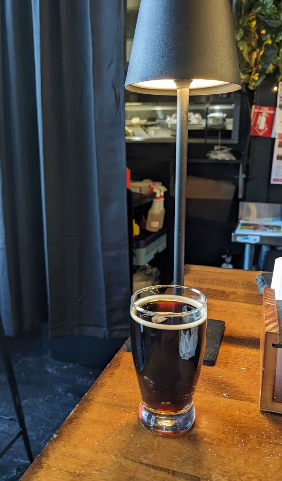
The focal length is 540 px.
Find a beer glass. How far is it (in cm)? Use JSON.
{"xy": [167, 354], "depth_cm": 52.5}
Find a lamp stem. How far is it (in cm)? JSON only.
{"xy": [180, 185], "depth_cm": 61.2}
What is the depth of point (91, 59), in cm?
90.5
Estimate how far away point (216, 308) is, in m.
0.703
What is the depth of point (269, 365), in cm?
54.4
